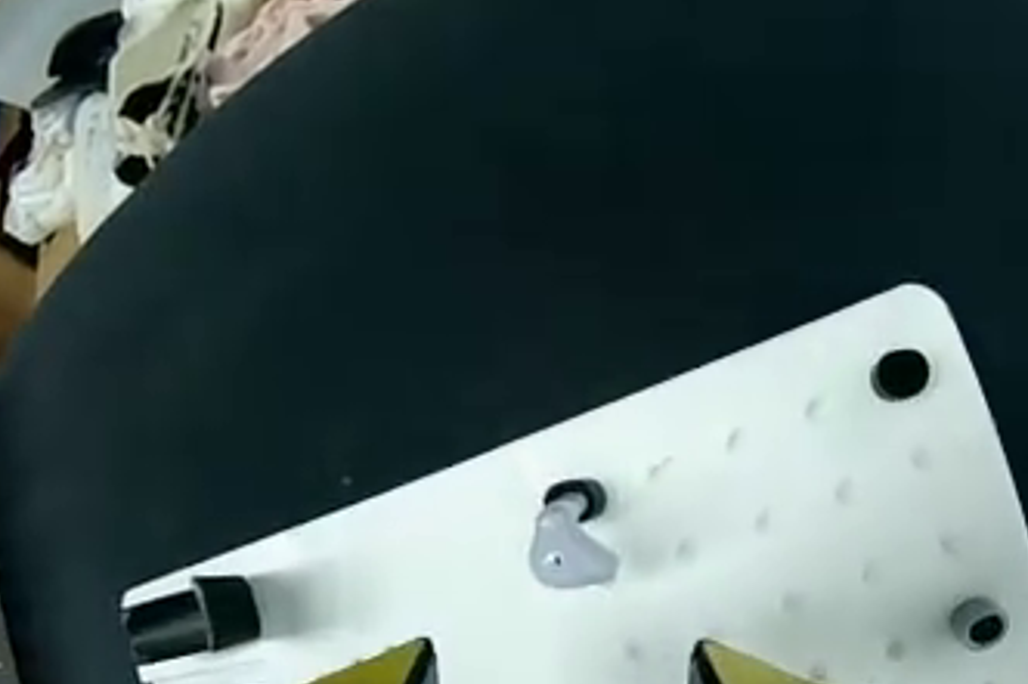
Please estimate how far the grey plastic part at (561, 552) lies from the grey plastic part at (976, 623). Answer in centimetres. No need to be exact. 9 centimetres
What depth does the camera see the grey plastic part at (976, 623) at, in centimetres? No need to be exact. 12 centimetres
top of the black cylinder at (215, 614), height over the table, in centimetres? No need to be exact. 4 centimetres
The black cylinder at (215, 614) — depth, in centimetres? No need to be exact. 16 centimetres
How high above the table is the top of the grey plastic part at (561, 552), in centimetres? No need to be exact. 4 centimetres
